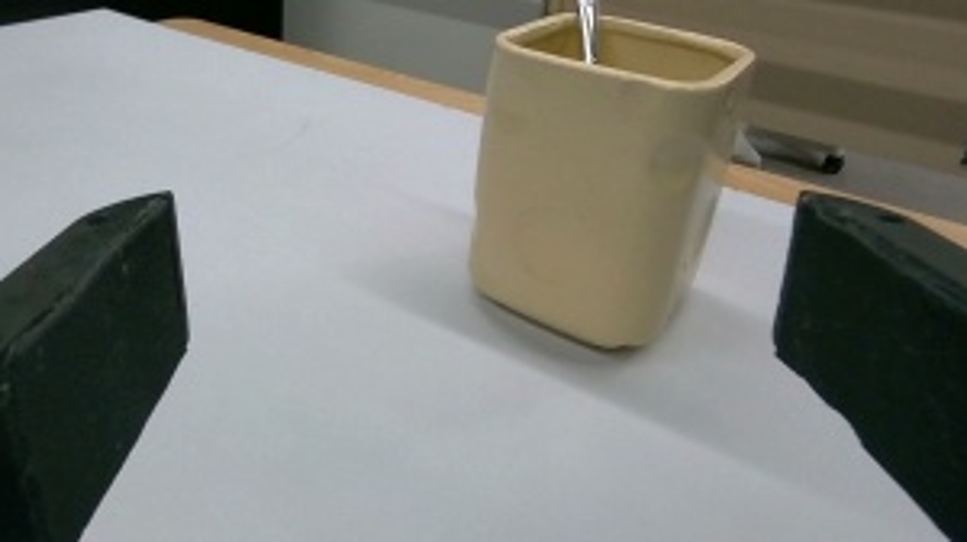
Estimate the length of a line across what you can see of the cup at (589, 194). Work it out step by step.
Actual span ≈ 13.0 cm
Endpoints: (555, 332), (632, 22)
Apparent span = √((632 − 555)² + (332 − 22)²) = 319 px
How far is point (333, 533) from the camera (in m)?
0.190
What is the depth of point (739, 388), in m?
0.253
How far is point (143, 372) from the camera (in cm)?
7.4
